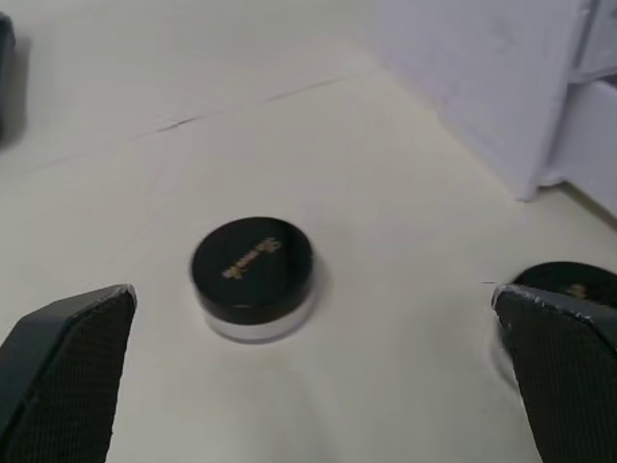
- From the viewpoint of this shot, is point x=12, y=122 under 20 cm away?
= nope
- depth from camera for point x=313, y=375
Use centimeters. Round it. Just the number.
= 21
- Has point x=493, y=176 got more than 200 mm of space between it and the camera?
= yep
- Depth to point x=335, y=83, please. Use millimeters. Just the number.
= 377
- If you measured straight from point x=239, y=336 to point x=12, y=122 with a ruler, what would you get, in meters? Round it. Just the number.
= 0.28
